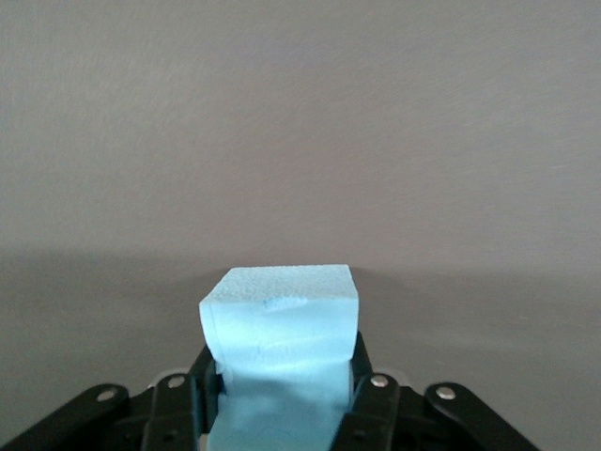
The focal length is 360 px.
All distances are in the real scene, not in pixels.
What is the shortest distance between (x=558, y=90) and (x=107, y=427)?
0.248m

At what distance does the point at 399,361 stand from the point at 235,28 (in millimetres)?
201

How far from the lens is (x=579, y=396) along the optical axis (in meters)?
0.210

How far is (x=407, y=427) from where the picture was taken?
0.101 metres

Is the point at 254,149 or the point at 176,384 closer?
the point at 176,384

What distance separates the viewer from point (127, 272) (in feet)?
0.650

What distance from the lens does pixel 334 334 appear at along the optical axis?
13.1 cm

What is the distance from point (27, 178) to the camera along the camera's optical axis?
19.2 cm

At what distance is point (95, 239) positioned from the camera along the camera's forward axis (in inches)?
7.71

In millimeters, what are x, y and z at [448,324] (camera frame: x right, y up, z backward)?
(82, -55, -204)

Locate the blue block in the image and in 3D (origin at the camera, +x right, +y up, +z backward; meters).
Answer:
[280, 325], at (-0.008, -0.035, -0.131)

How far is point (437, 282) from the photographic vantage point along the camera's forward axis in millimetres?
202

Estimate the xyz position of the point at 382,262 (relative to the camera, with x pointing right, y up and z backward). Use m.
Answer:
(0.044, -0.020, -0.200)

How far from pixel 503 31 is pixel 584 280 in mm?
144

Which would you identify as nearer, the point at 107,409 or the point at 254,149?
the point at 107,409

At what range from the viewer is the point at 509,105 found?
0.192 m

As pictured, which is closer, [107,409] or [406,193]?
[107,409]

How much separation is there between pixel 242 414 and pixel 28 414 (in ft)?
0.509
